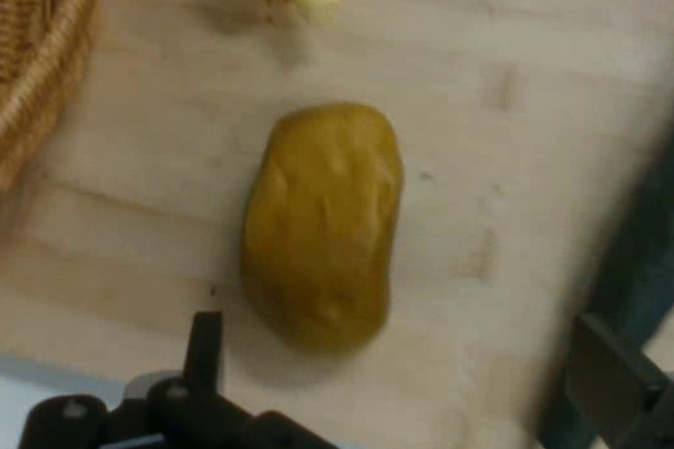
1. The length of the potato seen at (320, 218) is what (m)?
0.085 meters, roughly.
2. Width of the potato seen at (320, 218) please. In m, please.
About 0.050 meters across.
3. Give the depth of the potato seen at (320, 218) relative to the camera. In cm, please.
About 25.9 centimeters from the camera.
